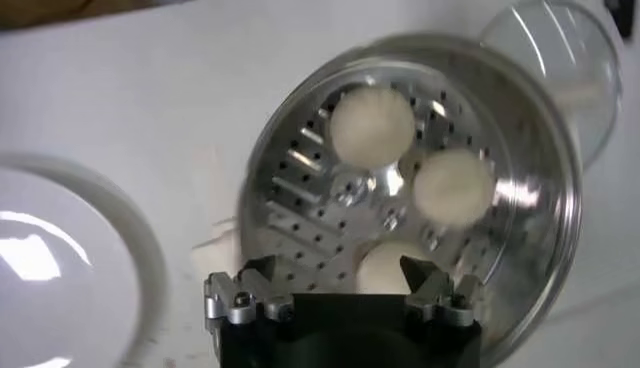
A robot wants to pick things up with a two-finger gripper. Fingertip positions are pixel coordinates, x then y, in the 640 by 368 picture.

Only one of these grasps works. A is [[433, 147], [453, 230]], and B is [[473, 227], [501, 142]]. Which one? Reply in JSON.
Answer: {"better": "A", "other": "slips"}

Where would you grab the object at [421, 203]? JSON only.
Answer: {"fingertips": [[436, 230], [460, 141]]}

